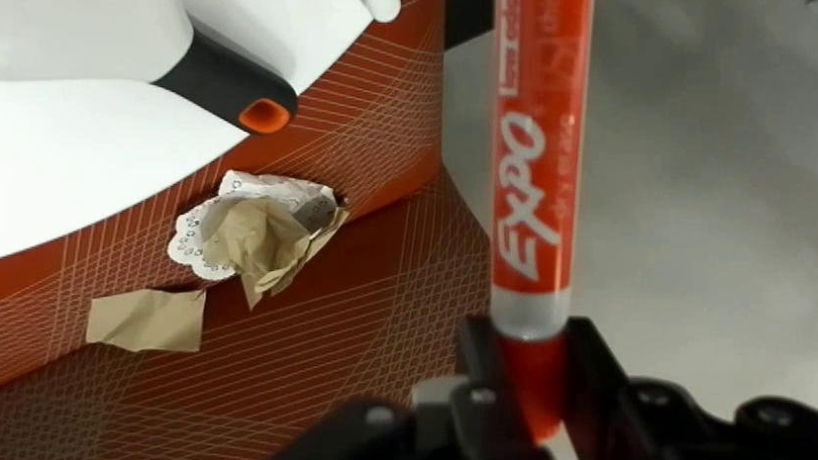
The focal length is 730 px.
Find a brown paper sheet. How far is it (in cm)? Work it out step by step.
Location: (145, 320)
Endpoints: (88, 319), (202, 321)
Apparent size = √((202 - 88)² + (321 - 319)²) = 114 px
True size ≈ 16.5 cm
Depth = focal length × true size / apparent size = 730 × 16.5 / 114 = 105.7 cm
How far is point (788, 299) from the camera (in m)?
1.244
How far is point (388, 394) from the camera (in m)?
1.085
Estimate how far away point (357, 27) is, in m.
0.412
